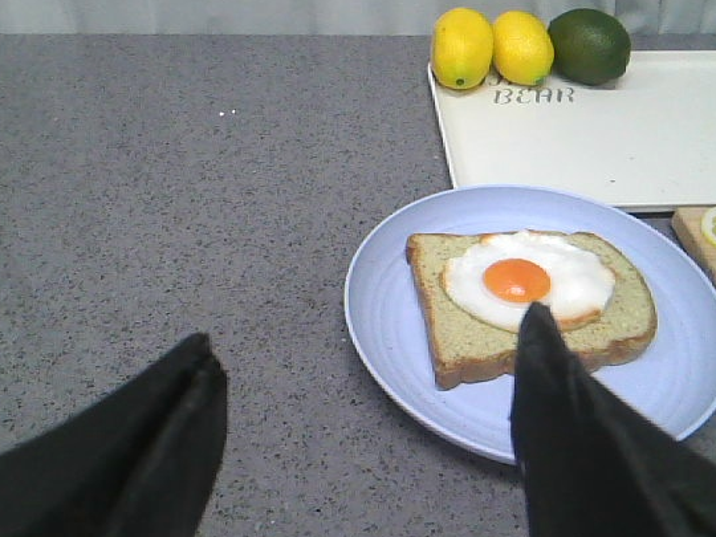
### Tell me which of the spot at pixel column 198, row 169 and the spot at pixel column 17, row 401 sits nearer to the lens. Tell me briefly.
The spot at pixel column 17, row 401, I think.

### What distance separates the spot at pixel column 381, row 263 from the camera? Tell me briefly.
Maybe 439 millimeters.

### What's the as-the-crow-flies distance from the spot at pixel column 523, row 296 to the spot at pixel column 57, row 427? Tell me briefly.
Close to 334 millimeters.

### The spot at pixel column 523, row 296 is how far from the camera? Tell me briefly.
About 388 millimeters.

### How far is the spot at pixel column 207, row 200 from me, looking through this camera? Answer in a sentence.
It's about 515 millimeters away.

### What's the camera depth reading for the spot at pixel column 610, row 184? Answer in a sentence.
Its depth is about 519 millimeters.

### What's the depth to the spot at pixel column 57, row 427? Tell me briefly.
Looks like 82 millimeters.

